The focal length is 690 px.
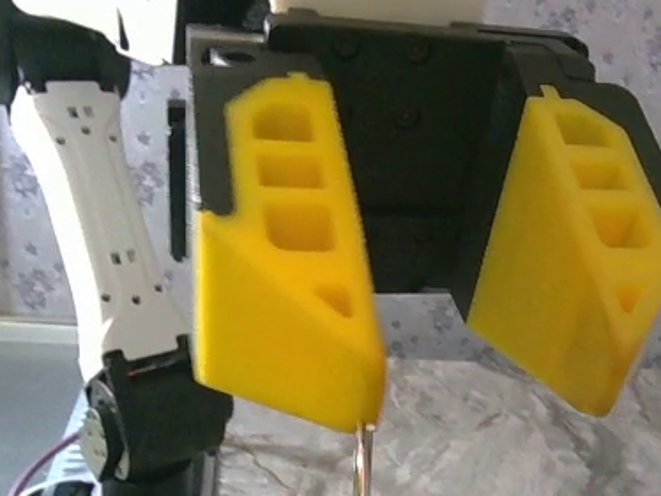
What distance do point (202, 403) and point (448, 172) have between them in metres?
0.315

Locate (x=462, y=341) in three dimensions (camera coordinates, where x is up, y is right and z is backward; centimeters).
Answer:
(-11.4, 15.9, -82.6)

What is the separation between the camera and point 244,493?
21.20 inches

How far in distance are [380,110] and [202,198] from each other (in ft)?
0.201

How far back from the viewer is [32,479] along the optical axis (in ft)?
1.740

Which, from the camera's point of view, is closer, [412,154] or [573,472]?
[412,154]

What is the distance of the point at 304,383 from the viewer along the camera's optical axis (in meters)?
0.102

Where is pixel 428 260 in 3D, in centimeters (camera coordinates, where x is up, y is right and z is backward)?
(-0.3, 2.5, -17.7)

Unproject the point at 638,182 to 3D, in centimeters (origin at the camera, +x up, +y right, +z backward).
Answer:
(1.2, 5.8, -12.9)

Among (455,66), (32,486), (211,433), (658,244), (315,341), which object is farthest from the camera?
(32,486)

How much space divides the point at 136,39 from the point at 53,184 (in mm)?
200

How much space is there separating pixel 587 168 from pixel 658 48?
68.1 centimetres

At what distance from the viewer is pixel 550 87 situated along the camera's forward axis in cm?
14.4

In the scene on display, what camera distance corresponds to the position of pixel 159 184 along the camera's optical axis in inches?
28.31

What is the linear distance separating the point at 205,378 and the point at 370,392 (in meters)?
0.033

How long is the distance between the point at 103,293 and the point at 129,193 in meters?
0.075

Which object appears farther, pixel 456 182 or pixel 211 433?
pixel 211 433

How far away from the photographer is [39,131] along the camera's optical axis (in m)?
0.456

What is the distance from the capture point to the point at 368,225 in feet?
0.555

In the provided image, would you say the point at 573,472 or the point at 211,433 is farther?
the point at 573,472

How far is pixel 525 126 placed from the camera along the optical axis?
0.141 meters

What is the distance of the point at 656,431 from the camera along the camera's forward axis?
26.65 inches

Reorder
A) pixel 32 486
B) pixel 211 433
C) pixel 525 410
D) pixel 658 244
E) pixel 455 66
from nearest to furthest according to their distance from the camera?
pixel 658 244 < pixel 455 66 < pixel 211 433 < pixel 32 486 < pixel 525 410
